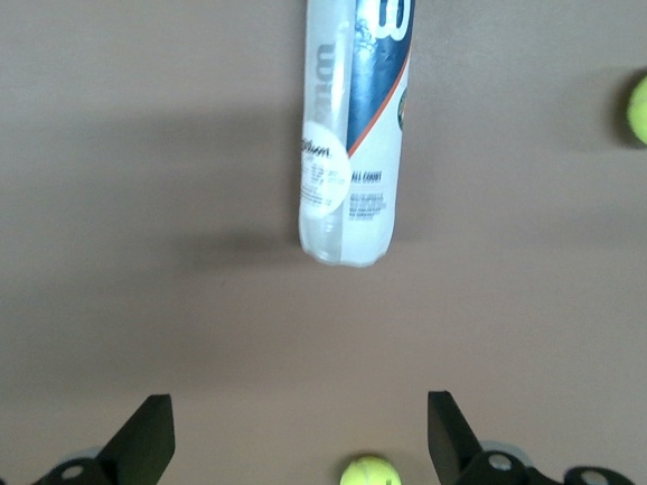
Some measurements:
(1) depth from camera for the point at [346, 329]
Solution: 43 cm.
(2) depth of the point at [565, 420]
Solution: 46 cm.
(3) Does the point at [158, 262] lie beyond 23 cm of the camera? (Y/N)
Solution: Y.
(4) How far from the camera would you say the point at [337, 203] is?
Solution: 31 cm.
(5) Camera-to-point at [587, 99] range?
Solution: 35 cm.
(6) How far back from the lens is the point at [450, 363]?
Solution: 44 cm.
